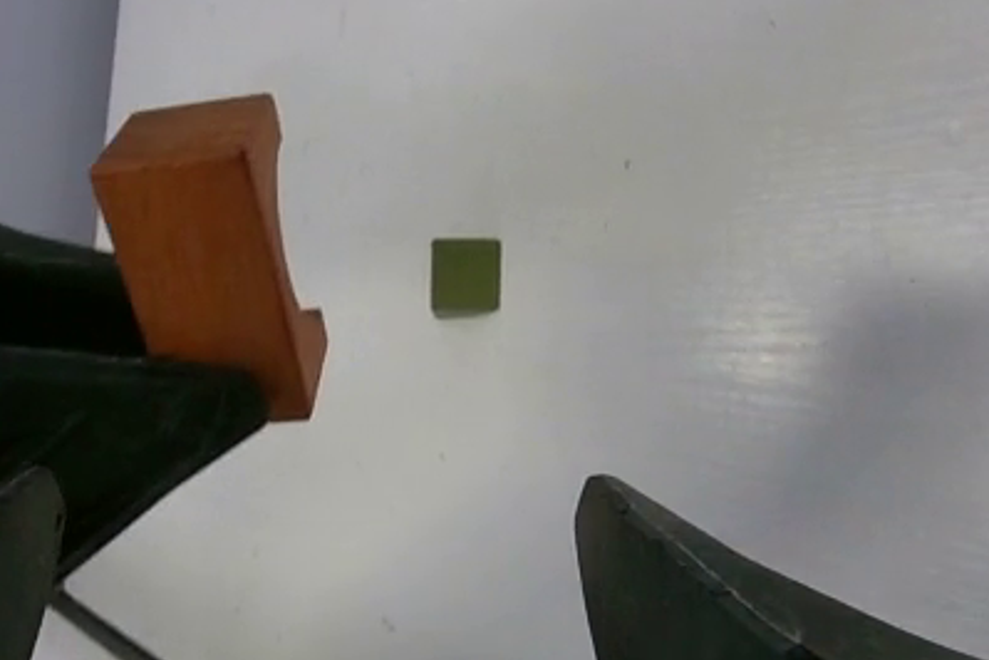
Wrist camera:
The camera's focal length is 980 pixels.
Is the target, the green block at (x=464, y=264), left or right of where the fingers are?
Answer:
Right, no doubt.
Quick check: fingertips to the green block at (x=464, y=264), along the approach axis, how far? A rough figure will do.
Answer:
Looks like 210 millimetres.
How far in the gripper's pointing direction does the reddish-orange wood block at (x=184, y=182) lie beyond the fingertips? A rough figure will do.
Answer:
About 56 millimetres.
How much do the fingers need to go left or right to get in line with the reddish-orange wood block at (x=184, y=182)? A rough figure will do.
Answer:
24 millimetres to the left, roughly.
